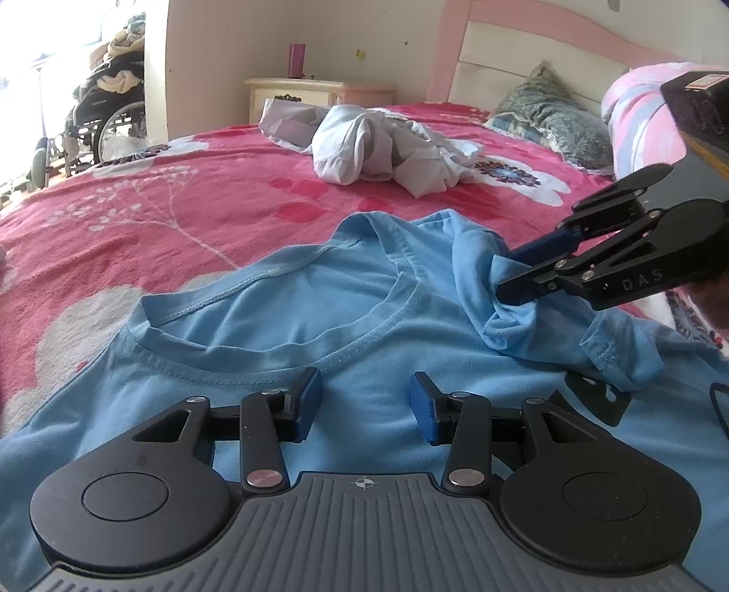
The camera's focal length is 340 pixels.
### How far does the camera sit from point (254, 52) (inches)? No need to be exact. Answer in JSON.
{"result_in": 48}

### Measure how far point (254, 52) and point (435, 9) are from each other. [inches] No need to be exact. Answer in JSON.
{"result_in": 32}

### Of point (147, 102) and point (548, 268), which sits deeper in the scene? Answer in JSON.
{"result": "point (147, 102)"}

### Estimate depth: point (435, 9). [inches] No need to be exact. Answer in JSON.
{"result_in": 40}

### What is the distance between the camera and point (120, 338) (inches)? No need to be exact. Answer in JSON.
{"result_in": 6}

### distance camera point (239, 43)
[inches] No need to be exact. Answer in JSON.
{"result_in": 45}

